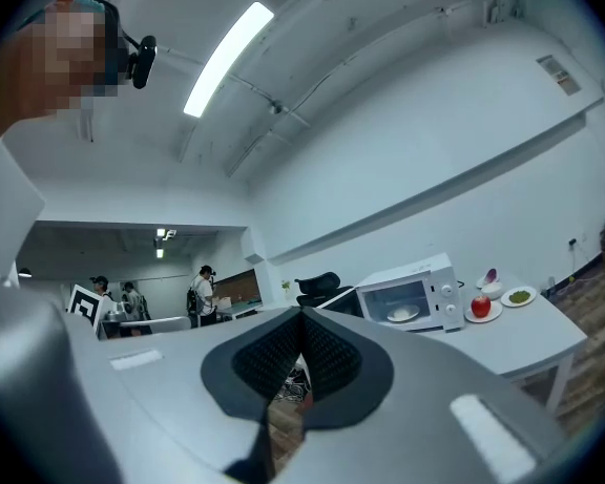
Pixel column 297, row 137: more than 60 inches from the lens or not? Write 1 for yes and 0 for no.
1
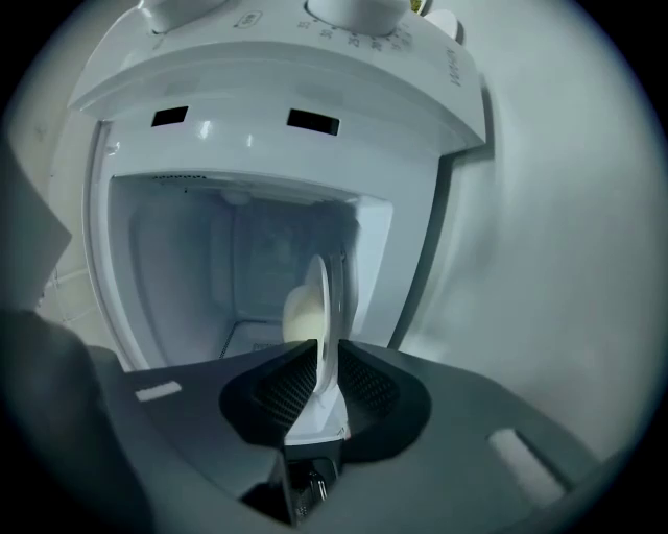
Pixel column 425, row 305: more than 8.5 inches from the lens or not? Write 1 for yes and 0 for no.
0
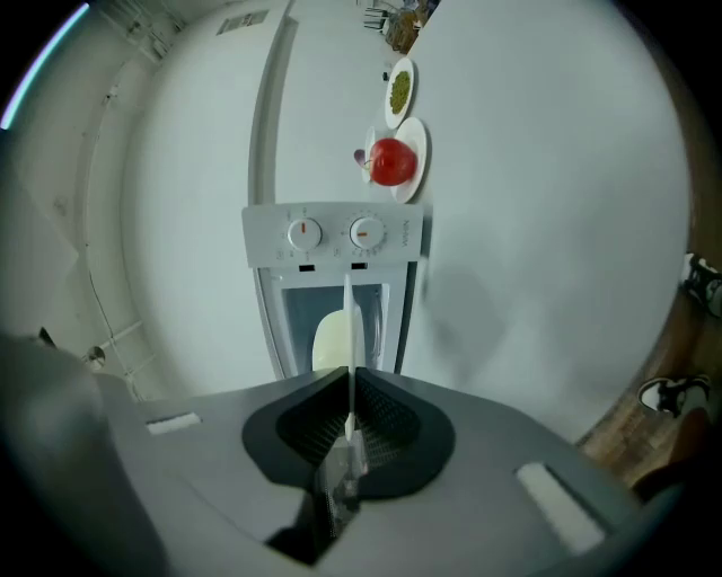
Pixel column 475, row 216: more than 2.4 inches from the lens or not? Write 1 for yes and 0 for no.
1
